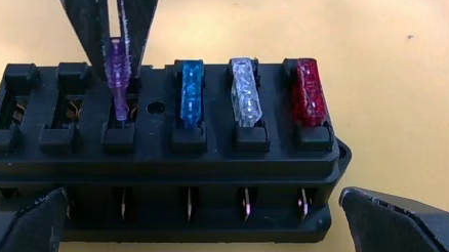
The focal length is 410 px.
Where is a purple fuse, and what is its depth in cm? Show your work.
Position in the image: (117, 63)
Opposite edges: (117, 37), (117, 120)
Apparent span = 120 - 37 = 83 px
True span ≈ 2.0 cm
Depth = focal length · true span / apparent span = 410 · 2.0 / 83 = 9.9 cm
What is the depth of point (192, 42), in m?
0.166
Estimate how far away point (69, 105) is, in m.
0.112
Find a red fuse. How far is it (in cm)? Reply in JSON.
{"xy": [308, 103], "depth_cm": 9.7}
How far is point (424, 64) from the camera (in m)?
0.152
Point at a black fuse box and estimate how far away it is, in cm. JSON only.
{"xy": [144, 179], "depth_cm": 10.0}
